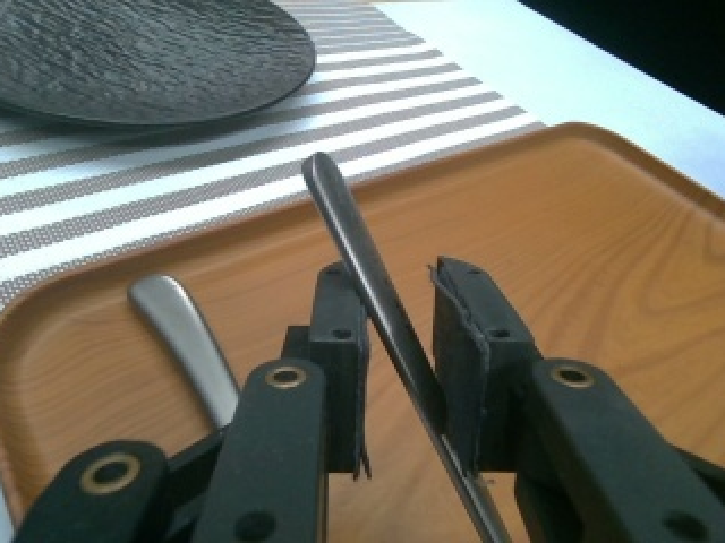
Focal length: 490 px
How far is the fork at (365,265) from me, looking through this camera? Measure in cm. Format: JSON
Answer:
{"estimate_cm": 8.9}
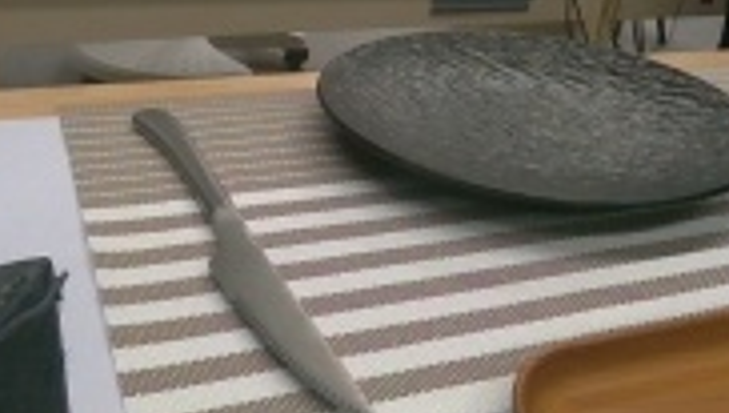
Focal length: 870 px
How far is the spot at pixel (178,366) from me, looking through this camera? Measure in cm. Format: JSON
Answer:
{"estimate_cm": 25.3}
